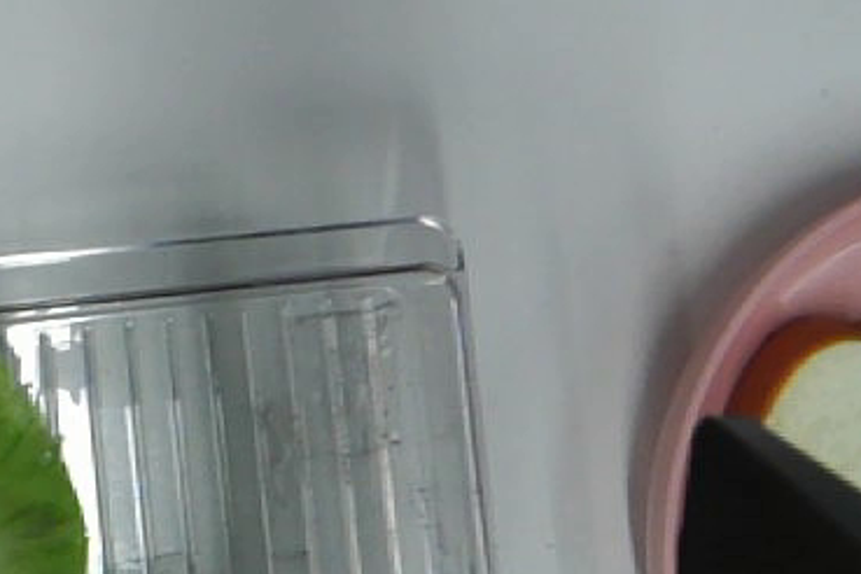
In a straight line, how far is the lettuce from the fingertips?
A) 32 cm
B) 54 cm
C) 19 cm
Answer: C)
